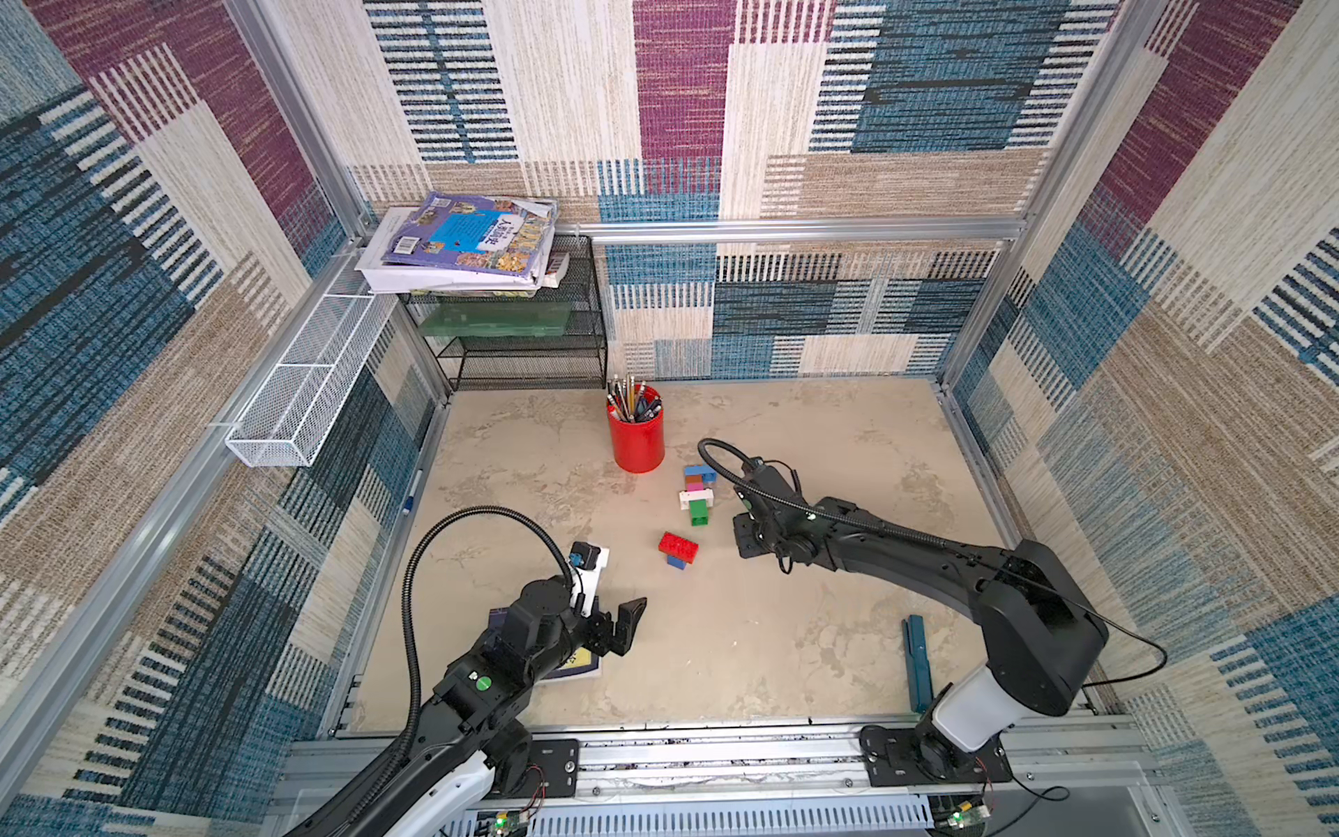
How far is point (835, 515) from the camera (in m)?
0.638
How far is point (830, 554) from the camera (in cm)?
62.1
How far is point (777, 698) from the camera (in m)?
0.811
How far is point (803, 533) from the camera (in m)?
0.636
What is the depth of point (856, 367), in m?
1.258
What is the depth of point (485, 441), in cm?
114.5
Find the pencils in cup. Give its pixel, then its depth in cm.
(629, 400), 102.5 cm
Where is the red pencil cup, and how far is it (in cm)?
(639, 448), 103.1 cm
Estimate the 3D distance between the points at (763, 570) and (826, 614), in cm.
12.6
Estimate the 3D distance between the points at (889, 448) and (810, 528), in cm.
56.8
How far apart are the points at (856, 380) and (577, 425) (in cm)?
65.9
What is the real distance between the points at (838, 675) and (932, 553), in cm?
40.1
